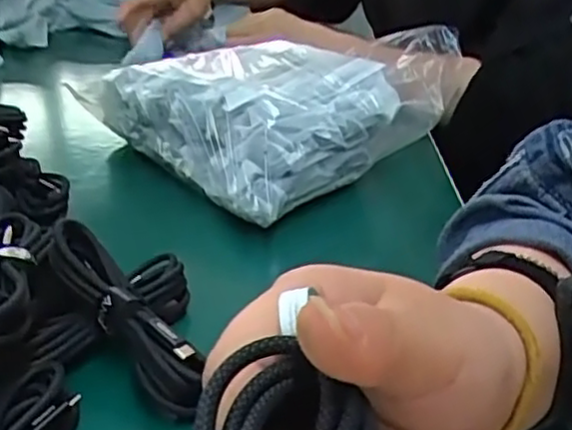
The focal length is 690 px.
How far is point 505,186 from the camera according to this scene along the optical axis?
1.140 feet

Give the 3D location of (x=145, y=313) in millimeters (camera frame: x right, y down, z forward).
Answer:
(-65, 45, 321)

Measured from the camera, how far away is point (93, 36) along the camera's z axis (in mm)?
967

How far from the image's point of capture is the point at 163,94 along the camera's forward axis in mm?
509

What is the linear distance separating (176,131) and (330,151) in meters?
0.113

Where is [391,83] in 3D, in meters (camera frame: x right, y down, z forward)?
(0.084, -0.104, 0.546)

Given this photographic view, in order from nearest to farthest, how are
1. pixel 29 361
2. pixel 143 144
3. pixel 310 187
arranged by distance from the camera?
pixel 29 361 → pixel 310 187 → pixel 143 144

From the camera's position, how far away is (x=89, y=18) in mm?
915

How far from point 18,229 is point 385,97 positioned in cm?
28.0

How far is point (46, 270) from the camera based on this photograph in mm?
336

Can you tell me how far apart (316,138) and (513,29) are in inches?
10.60

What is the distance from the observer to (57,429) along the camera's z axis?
0.936 feet

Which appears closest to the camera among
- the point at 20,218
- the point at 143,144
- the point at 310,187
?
the point at 20,218

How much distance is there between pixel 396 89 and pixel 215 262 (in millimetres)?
200

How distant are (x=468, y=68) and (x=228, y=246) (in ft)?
0.936

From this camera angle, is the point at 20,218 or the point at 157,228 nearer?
the point at 20,218

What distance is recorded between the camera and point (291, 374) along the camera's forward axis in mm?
155

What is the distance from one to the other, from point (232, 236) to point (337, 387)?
351 mm

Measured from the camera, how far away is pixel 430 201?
58.7 cm

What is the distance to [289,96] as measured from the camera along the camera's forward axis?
490 millimetres

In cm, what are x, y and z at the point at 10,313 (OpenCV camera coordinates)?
(-11.0, 3.9, 28.1)

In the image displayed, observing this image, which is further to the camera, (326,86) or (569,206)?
(326,86)

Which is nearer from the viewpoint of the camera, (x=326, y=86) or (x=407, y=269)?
(x=326, y=86)
